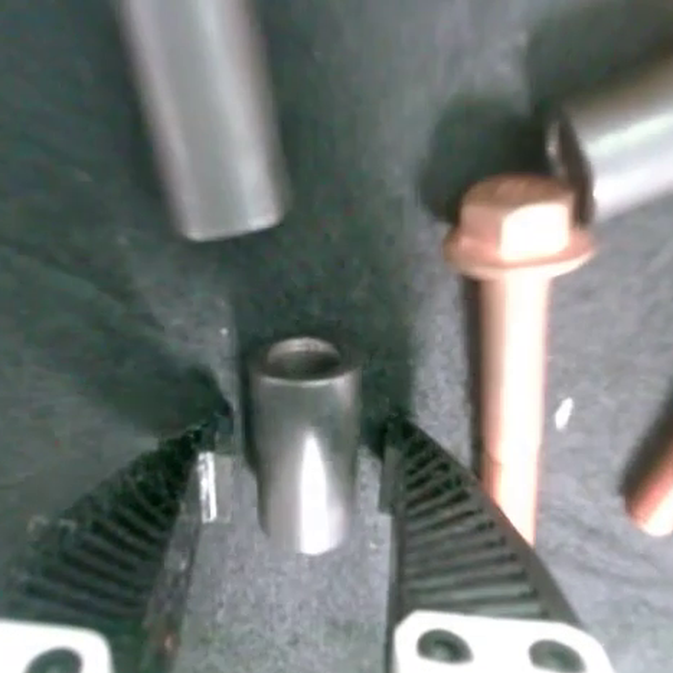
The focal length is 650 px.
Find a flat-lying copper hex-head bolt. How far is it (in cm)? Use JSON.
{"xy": [518, 238], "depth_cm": 8.7}
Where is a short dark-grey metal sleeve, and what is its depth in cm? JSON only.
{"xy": [306, 381], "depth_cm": 9.7}
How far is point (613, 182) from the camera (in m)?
0.082
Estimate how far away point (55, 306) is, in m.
0.106
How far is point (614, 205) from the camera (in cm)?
8.4
